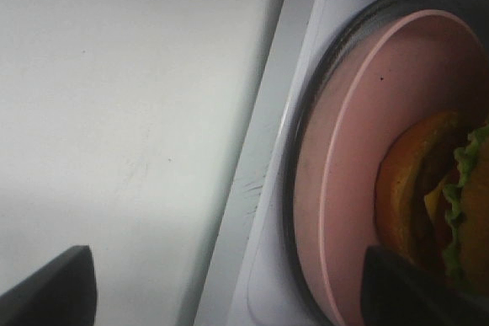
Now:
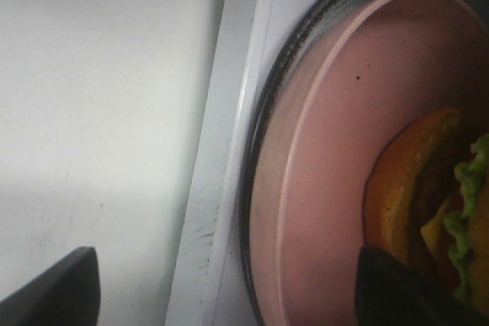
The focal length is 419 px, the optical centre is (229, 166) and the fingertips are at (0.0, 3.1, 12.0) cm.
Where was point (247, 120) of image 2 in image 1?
[296, 100]
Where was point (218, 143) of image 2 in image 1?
[270, 118]
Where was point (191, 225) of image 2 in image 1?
[240, 181]
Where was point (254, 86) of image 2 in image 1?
[304, 75]
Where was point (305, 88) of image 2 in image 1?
[347, 82]
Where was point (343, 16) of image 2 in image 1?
[375, 29]
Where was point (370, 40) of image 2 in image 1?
[393, 50]
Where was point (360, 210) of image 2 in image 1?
[373, 186]
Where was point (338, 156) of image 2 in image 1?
[361, 140]
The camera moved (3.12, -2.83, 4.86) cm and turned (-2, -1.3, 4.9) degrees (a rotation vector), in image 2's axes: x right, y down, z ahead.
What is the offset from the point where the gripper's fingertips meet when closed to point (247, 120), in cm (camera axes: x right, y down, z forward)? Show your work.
In image 1: (296, 100)
Lens distortion: small
With the camera's turn undone = (296, 100) rotated by (2, 1.3, -4.9) degrees = (300, 79)
Shift in x = 300 − 247 = 53 px
Pixels from centre = 300 − 229 = 71 px
Depth = (focal length × move right − pixels from centre × move ahead) / shift = (419 × 3.12 − 71 × 4.86) / 53 = (1307.28 − 345.06) / 53 = 962.22 / 53 = 18.2 cm
Right of the camera = (x − centre x) × depth / focal length = (247 − 229) × 18.2 / 419 = 0.8 cm
Down from the camera = (y − centre y) × depth / focal length = (120 − 166) × 18.2 / 419 = -2.0 cm
From the fingertips = (right, down, depth) − fingertips = (0.8, -2.0, 18.2) − (0.0, 3.1, 12.0) = (0.8, -5.1, 6.2) cm
Would closing now pinch that exact spot? no
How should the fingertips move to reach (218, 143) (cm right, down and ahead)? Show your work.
In image 1: (270, 118)
Lens distortion: small
With the camera's turn undone = (270, 118) rotated by (2, 1.3, -4.9) degrees = (275, 99)
Shift in x = 275 − 218 = 57 px
Pixels from centre = 275 − 229 = 46 px
Depth = (focal length × move right − pixels from centre × move ahead) / shift = (419 × 3.12 − 46 × 4.86) / 57 = (1307.28 − 223.56) / 57 = 1083.72 / 57 = 19.0 cm
Right of the camera = (x − centre x) × depth / focal length = (218 − 229) × 19.0 / 419 = -0.5 cm
Down from the camera = (y − centre y) × depth / focal length = (143 − 166) × 19.0 / 419 = -1.0 cm
From the fingertips = (right, down, depth) − fingertips = (-0.5, -1.0, 19.0) − (0.0, 3.1, 12.0) = (-0.5, -4.1, 7.0) cm
Would closing now pinch that exact spot? no
